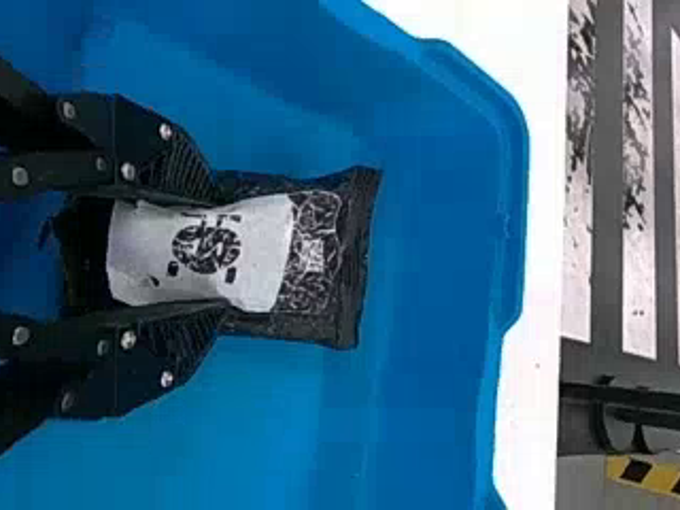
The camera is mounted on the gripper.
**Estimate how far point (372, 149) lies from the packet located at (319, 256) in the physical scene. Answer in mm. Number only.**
86

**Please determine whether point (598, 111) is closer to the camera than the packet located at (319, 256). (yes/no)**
no

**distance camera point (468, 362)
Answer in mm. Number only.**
223

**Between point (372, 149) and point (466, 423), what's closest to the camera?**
point (466, 423)

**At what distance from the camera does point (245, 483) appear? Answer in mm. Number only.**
216

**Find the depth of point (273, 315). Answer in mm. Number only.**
198

